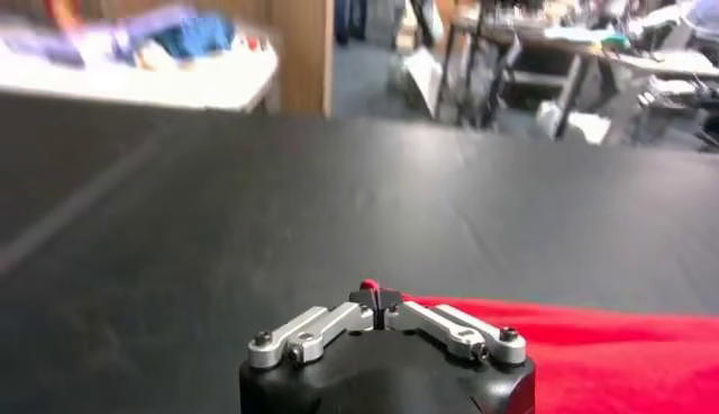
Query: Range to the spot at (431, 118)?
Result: ~3066 millimeters
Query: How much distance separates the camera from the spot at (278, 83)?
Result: ~1085 millimeters
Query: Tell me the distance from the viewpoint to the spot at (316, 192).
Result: ~359 millimeters
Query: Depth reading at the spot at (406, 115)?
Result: ~3098 millimeters
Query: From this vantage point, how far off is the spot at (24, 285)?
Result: ~231 millimeters
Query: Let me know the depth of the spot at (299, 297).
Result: ~246 millimeters
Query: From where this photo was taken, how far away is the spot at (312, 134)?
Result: ~479 millimeters
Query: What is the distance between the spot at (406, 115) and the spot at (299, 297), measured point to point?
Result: ~3003 millimeters
